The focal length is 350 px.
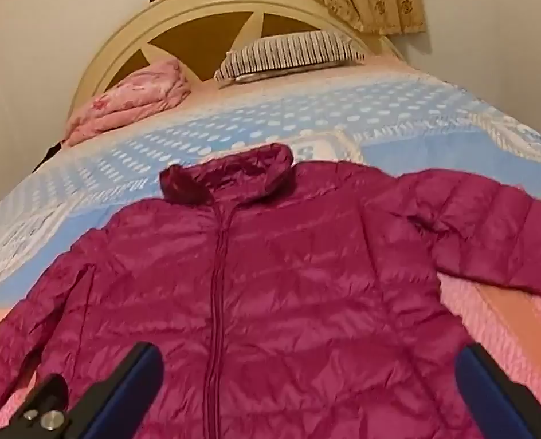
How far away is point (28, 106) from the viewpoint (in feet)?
6.00

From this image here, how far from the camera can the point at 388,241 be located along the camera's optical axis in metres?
0.34

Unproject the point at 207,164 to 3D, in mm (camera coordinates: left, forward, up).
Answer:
(104, 572, 91)

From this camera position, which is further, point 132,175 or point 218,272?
point 132,175

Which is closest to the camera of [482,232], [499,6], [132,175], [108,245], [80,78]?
[482,232]

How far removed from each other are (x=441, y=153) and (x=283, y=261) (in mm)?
359

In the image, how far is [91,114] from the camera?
140.9 centimetres

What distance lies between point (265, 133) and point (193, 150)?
0.559 feet

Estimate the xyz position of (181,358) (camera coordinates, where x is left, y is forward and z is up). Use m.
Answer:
(0.077, 0.274, -0.115)

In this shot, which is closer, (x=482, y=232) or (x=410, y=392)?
(x=410, y=392)

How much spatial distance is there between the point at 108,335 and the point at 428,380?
0.958 ft

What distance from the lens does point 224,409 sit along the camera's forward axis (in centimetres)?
22.4

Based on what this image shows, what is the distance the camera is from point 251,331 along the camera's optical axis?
288 millimetres

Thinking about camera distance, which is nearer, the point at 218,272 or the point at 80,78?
the point at 218,272

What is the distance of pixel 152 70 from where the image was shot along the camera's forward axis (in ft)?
5.37

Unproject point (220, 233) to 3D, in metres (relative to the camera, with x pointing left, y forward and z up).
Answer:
(0.063, 0.444, -0.017)

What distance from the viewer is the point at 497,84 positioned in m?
1.74

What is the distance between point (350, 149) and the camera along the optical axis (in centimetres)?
61.3

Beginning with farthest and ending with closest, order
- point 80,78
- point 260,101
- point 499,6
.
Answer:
point 80,78, point 499,6, point 260,101

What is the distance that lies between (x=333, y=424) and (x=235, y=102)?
1125 mm

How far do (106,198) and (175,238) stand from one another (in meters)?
0.34

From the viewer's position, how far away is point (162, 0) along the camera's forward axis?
1553 millimetres

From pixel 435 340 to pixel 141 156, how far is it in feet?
2.78
